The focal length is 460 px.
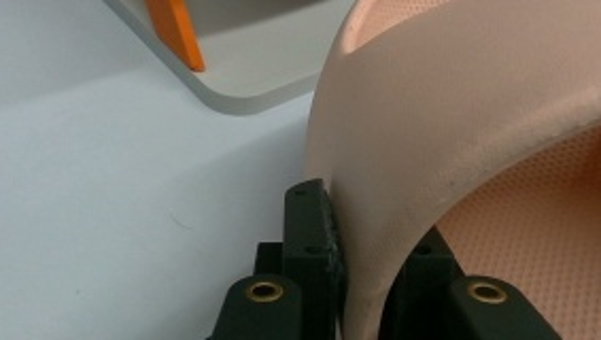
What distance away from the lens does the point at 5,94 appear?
0.226 m

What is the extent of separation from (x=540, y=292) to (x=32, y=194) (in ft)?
0.660

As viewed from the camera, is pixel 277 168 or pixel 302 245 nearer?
pixel 302 245

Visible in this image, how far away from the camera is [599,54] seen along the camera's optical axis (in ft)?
0.222

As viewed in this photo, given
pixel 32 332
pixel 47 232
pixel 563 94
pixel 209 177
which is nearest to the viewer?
pixel 563 94

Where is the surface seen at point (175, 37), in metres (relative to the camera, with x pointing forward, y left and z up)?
(0.239, 0.064, 0.068)

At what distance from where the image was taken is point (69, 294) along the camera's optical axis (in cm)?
16.3

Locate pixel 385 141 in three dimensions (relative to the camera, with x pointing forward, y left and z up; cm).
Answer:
(8.2, -1.5, 0.5)

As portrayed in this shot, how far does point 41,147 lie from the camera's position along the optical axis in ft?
0.680

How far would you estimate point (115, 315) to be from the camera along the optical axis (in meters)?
0.161

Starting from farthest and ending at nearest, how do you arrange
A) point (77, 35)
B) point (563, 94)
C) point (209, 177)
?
point (77, 35), point (209, 177), point (563, 94)

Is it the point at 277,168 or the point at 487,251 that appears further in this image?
the point at 277,168

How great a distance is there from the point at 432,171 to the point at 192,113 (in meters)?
0.184

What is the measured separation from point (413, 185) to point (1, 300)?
0.155 meters

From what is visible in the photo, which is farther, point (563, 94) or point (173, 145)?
point (173, 145)

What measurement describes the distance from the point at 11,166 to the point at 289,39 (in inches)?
6.44

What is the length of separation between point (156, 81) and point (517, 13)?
20.4cm

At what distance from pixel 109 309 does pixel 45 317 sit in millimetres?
20

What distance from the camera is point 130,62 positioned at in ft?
0.843

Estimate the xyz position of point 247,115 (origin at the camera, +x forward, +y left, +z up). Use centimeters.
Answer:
(24.1, 2.7, 2.8)

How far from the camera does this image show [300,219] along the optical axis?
0.288 ft

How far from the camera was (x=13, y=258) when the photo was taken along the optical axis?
169mm

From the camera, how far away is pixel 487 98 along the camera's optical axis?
71mm
